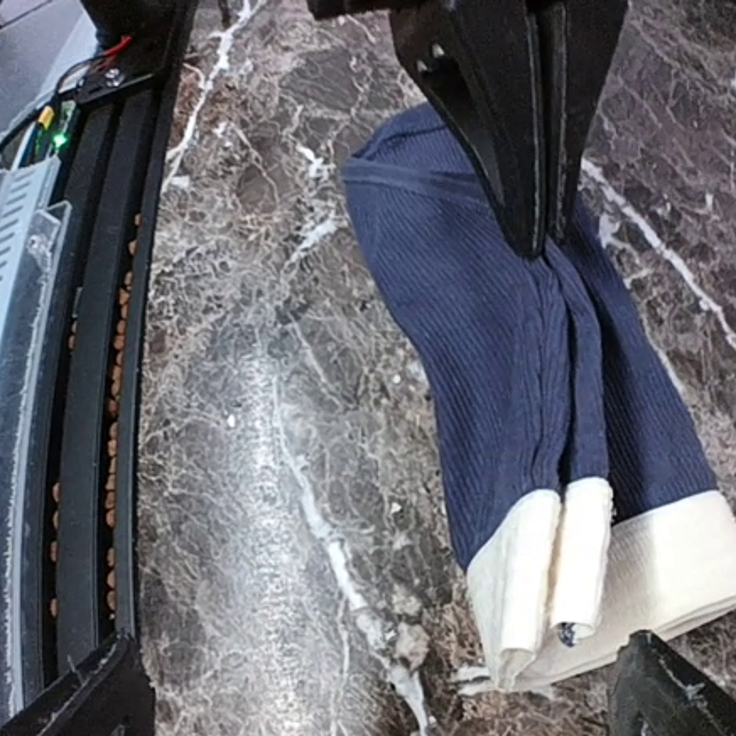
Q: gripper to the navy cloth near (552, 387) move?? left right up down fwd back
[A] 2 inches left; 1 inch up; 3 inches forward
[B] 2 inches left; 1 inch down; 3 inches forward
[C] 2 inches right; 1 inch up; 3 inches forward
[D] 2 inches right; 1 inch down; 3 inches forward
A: C
